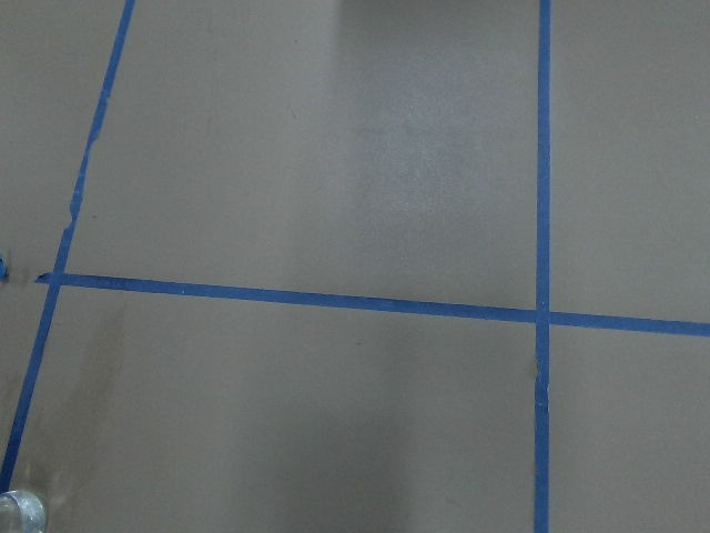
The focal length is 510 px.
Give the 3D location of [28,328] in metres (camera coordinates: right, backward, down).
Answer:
(-0.273, -0.426, 0.053)

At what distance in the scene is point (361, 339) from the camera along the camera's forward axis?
402mm

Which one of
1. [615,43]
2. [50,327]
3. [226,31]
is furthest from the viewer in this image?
[226,31]

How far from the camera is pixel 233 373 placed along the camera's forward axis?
15.87 inches

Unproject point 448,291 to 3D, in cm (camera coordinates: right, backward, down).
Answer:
(7.3, -40.7, 2.1)

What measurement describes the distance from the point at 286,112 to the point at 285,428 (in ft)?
0.886

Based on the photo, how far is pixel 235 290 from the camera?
42.1cm

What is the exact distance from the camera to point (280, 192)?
0.441 m

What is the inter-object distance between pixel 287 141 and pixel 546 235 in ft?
0.765

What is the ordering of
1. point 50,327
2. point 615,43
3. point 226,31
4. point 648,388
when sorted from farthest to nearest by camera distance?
point 226,31 → point 615,43 → point 50,327 → point 648,388

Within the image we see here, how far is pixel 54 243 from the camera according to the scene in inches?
17.50

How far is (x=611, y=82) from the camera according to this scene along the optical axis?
17.46 inches

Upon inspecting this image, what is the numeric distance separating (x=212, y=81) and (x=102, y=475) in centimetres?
34.7

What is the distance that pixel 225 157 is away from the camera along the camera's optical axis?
45.4 centimetres

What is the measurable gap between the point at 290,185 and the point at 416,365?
18.5cm

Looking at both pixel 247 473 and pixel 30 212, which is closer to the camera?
pixel 247 473

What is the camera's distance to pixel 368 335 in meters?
0.403

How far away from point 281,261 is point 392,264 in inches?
3.61

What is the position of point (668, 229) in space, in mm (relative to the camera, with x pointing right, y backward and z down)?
(247, -406, -28)

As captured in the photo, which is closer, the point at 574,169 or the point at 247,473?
the point at 247,473

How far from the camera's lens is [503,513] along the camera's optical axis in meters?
0.362

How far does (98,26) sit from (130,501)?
1.434 ft

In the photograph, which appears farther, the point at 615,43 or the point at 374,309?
the point at 615,43
